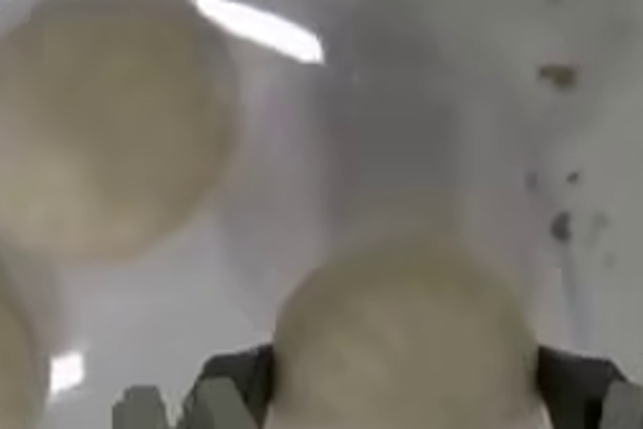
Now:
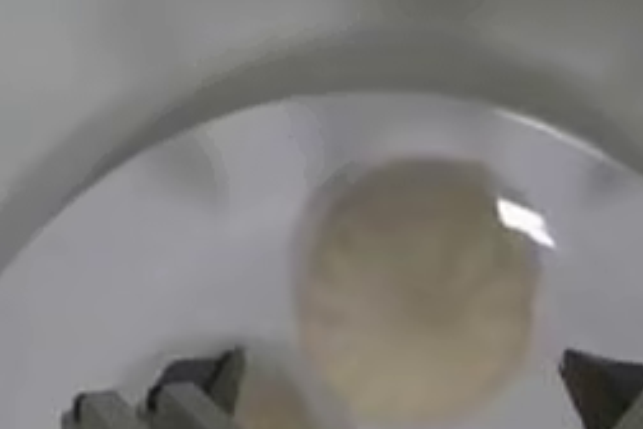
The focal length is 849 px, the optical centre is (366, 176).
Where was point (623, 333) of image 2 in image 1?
[351, 146]
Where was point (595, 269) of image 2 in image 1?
[311, 80]
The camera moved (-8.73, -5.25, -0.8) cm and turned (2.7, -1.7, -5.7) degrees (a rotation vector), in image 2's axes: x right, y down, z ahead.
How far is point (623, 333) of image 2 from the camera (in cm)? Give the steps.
In image 1: (351, 146)
Lens distortion: small
Without the rotation = (351, 146) rotated by (-2.7, 1.7, 5.7) degrees = (377, 186)
Disparity in x = 377 - 623 = -246 px
Pixels from centre = 377 - 366 = 11 px
Depth = (focal length × move right - pixels from centre × move ahead) / disparity = (849 × (-8.73) - 11 × (-0.8)) / (-246) = (-7411.77 - (-8.8)) / (-246) = -7402.97 / (-246) = 30.1 cm
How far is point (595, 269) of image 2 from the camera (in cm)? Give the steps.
In image 1: (311, 80)
Lens distortion: small
Without the rotation = (311, 80) rotated by (-2.7, 1.7, 5.7) degrees = (344, 117)
Disparity in x = 344 - 595 = -251 px
Pixels from centre = 344 - 366 = -22 px
Depth = (focal length × move right - pixels from centre × move ahead) / disparity = (849 × (-8.73) - (-22) × (-0.8)) / (-251) = (-7411.77 - 17.6) / (-251) = -7429.37 / (-251) = 29.6 cm
